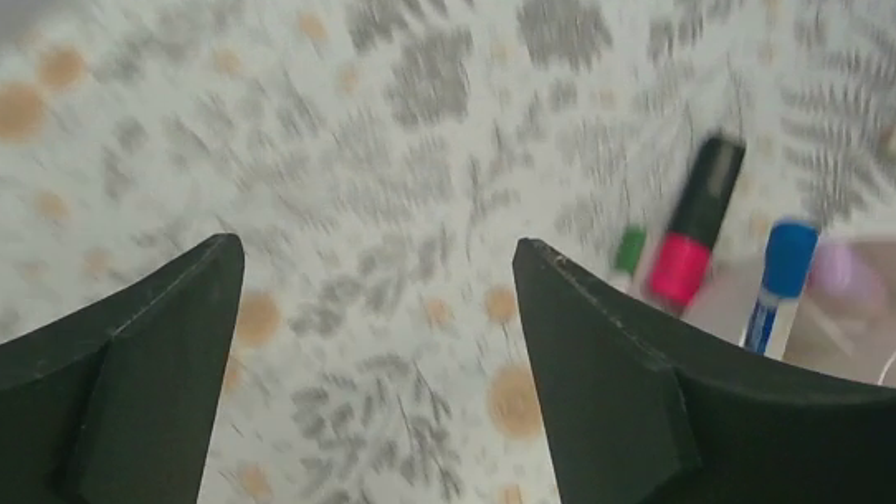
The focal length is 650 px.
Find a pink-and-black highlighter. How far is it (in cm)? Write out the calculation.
Pixel: (683, 253)
Endpoints: (673, 215), (719, 230)
Size in the image = √((719 - 673)² + (230 - 215)²) = 48 px
Physical size ≈ 2.6 cm
Depth = focal length · physical size / size in the image = 650 · 2.6 / 48 = 35.2 cm
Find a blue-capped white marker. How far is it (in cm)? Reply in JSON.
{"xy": [794, 240], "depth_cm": 27.0}
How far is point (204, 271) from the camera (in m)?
0.121
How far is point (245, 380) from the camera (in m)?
0.357
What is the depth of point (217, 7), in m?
0.395
